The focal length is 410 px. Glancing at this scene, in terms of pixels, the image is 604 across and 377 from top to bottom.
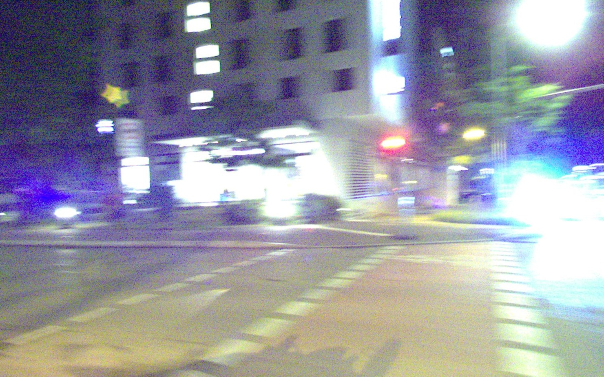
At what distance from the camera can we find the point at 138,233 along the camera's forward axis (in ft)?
43.9

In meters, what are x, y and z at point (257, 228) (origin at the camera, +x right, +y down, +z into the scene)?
(-1.50, 1.30, 13.78)

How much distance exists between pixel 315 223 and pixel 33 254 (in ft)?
28.4

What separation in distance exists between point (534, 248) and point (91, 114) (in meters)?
18.5

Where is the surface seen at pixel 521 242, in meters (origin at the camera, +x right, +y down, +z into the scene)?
(5.92, 1.42, 10.72)

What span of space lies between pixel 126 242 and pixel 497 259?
31.2 ft

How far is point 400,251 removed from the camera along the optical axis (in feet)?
31.0

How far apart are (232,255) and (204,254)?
2.46ft

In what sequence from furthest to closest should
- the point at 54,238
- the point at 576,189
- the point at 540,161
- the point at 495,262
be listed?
1. the point at 576,189
2. the point at 540,161
3. the point at 54,238
4. the point at 495,262

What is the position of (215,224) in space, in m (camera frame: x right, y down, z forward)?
(-3.30, 1.34, 15.80)

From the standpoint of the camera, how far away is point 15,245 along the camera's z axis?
1263 cm

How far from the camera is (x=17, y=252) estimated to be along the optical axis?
1119cm

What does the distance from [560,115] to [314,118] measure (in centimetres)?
1732

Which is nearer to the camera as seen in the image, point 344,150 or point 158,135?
point 344,150

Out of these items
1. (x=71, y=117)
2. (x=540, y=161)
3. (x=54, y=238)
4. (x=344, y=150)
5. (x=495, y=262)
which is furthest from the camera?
(x=540, y=161)

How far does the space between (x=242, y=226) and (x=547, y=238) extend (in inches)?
380

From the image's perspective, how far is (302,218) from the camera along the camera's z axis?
48.8 ft

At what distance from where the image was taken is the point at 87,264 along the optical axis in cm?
896

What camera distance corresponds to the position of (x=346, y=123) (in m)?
24.1

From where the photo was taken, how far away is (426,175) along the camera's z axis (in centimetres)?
5196

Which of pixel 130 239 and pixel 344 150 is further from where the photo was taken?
pixel 344 150

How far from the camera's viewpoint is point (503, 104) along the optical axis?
1048 inches

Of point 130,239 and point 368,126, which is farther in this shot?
point 368,126
